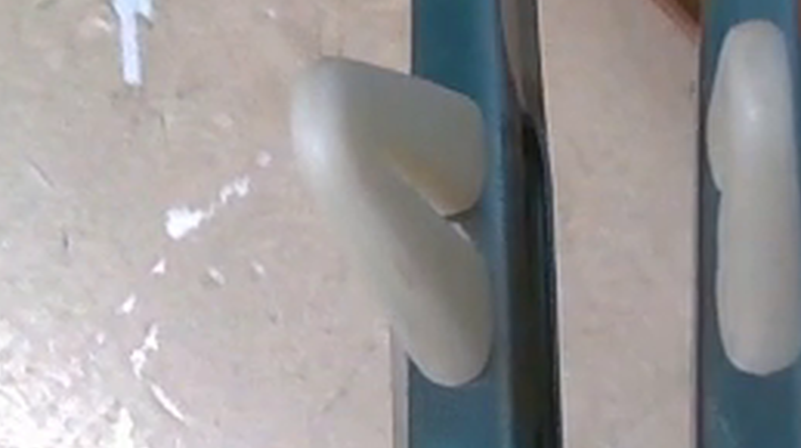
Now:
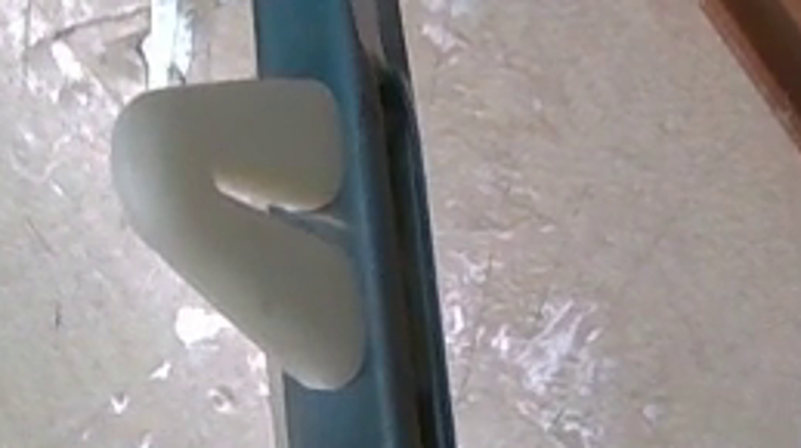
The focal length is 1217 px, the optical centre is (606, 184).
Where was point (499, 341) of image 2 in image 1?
hidden
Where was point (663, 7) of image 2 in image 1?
out of view
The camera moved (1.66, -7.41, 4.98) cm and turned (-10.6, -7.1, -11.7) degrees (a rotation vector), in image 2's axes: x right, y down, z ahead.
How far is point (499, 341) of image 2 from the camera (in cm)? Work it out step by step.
Same point in image 1: hidden, so can't triangulate
Depth ~ 19.2 cm
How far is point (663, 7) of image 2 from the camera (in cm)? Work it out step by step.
Same point in image 1: out of view, so can't triangulate
Depth ~ 17.9 cm
